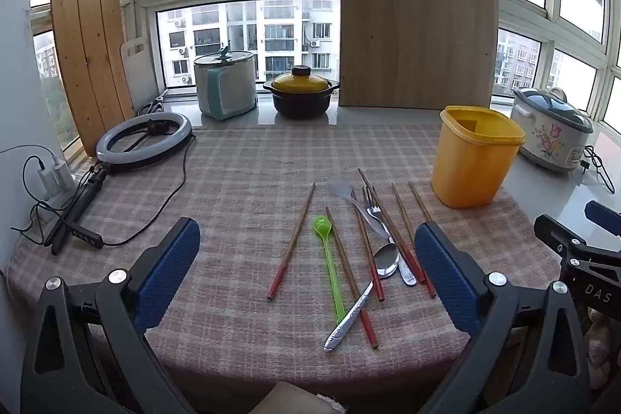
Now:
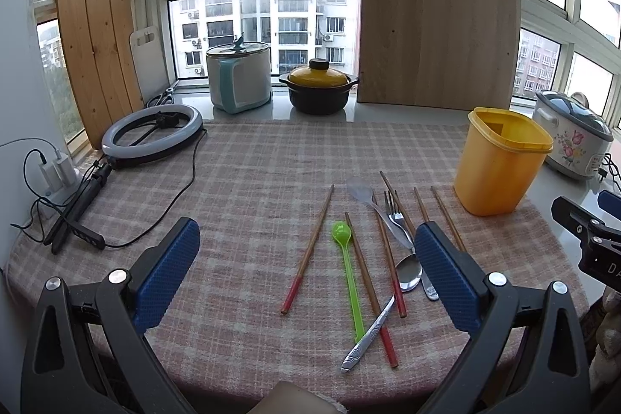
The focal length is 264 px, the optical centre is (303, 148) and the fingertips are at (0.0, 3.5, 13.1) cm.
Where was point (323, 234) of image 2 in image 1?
[305, 227]
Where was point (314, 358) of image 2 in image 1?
[299, 340]
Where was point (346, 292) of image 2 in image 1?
[327, 279]
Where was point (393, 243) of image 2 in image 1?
[371, 234]
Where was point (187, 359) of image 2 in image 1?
[182, 344]
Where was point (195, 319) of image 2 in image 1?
[189, 307]
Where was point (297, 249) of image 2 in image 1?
[281, 241]
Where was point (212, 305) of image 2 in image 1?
[204, 293]
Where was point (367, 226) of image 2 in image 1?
[346, 220]
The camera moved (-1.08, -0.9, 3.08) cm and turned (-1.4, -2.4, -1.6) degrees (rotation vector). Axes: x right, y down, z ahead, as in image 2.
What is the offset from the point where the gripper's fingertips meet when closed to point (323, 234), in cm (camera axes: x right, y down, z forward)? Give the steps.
Match in image 1: (305, 227)
Lens distortion: small
Corrected for the turn = (305, 227) rotated by (1.4, 2.4, 1.6) degrees = (314, 220)
Disparity in y = 220 - 234 = -14 px
Pixels from centre = 220 - 148 = 72 px
Depth = (focal length * move down - pixels from centre * move ahead) / disparity = (264 * (-0.9) - 72 * 3.08) / (-14) = (-237.6 - 221.76) / (-14) = -459.36 / (-14) = 32.8 cm
Right of the camera: about 2.5 cm
Down from the camera: about 11.1 cm
From the fingertips = (right, down, depth) - fingertips = (2.5, 11.1, 32.8) - (0.0, 3.5, 13.1) = (2.5, 7.6, 19.7) cm
Between the fingers? no
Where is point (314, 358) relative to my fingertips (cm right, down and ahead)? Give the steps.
Match in image 1: (299, 340)
Lens distortion: too large to triangulate
Estimated depth: about 19.2 cm
Right of the camera: about 1.0 cm
Down from the camera: about 20.0 cm
From the fingertips = (right, down, depth) - fingertips = (1.0, 20.0, 19.2) - (0.0, 3.5, 13.1) = (1.0, 16.5, 6.1) cm
Between the fingers? no
